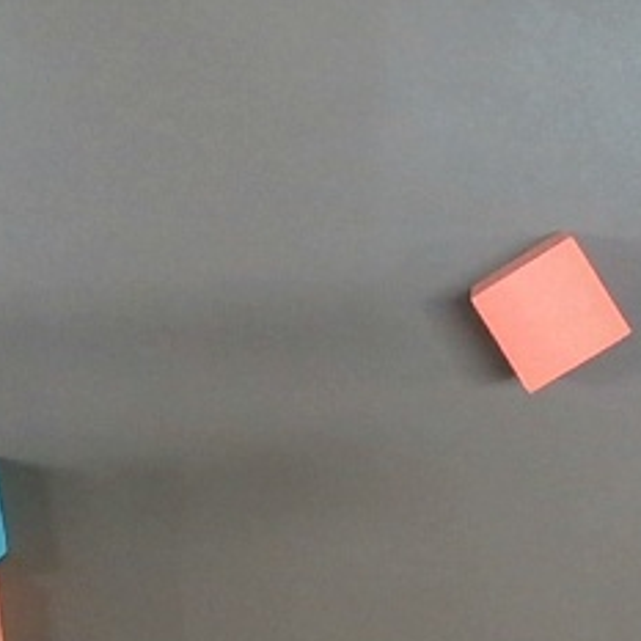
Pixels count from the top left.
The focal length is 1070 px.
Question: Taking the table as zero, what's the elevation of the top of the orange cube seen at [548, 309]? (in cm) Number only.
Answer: 6.0

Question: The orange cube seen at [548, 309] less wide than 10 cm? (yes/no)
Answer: Yes

